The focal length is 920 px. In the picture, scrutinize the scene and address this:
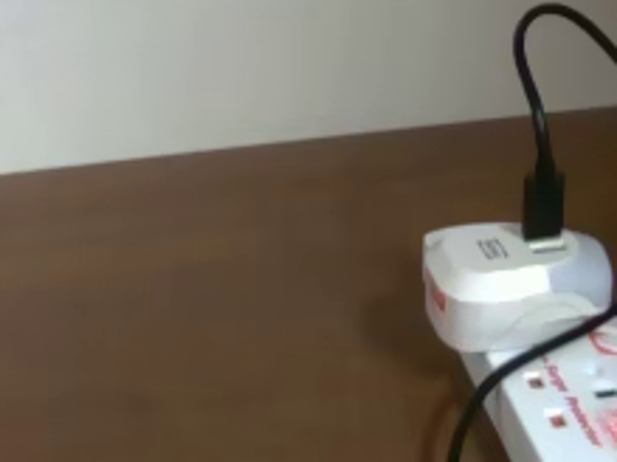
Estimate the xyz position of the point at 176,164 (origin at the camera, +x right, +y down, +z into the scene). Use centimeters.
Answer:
(-8.9, -4.4, 60.5)

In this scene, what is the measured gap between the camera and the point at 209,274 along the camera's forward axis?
477 millimetres

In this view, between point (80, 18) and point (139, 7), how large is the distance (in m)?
0.038

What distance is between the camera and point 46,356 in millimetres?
417

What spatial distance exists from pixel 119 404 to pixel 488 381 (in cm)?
15.3

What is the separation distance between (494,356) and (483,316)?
0.017m

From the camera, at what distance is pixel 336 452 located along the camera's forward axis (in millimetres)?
356

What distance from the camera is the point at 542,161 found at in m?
0.363

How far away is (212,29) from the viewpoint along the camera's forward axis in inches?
23.00

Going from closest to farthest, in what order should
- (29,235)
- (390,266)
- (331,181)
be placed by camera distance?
(390,266), (29,235), (331,181)

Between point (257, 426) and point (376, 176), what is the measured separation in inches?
9.43

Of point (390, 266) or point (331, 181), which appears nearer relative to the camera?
point (390, 266)

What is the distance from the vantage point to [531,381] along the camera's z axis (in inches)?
13.75

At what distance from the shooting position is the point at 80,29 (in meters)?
0.570

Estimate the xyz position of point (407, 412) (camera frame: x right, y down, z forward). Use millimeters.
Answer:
(39, 74, 375)

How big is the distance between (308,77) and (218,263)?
0.176m

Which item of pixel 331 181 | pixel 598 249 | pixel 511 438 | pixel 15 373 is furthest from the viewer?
pixel 331 181

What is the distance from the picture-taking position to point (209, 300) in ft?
1.492

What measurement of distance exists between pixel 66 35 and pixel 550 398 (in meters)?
0.381

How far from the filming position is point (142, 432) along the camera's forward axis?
0.369 meters

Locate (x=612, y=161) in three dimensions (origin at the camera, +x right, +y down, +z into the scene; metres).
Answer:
(0.184, -0.042, 0.579)

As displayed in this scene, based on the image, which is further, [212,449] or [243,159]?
[243,159]
